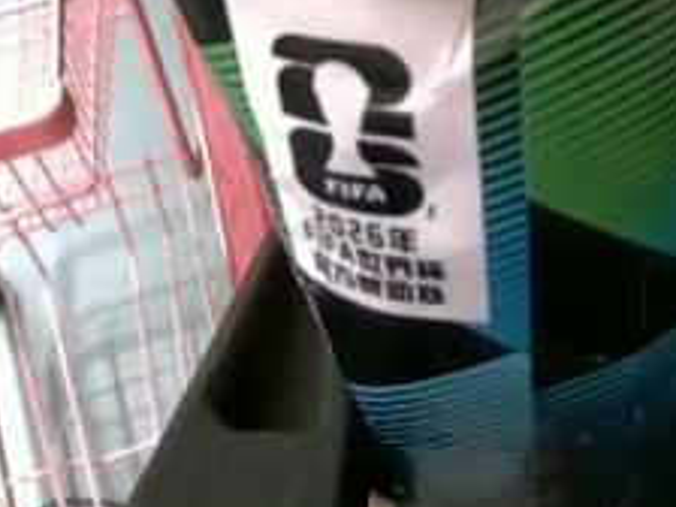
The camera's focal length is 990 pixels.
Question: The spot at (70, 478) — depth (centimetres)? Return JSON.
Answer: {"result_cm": 129.1}

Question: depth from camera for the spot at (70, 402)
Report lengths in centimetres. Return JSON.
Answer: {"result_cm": 135.7}

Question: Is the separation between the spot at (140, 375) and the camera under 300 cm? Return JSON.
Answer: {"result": true}

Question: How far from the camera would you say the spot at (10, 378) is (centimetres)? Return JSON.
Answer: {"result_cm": 140.5}

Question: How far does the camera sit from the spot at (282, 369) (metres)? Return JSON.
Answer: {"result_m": 0.093}

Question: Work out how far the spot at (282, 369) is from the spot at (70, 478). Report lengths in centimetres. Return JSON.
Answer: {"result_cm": 126.8}

